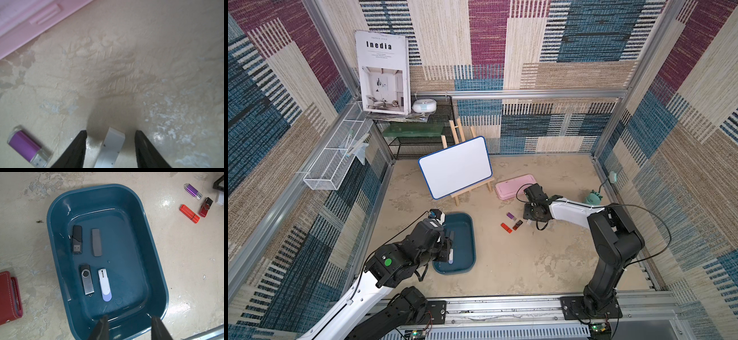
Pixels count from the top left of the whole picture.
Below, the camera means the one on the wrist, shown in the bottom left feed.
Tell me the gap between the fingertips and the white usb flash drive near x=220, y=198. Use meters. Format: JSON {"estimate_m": 0.413}
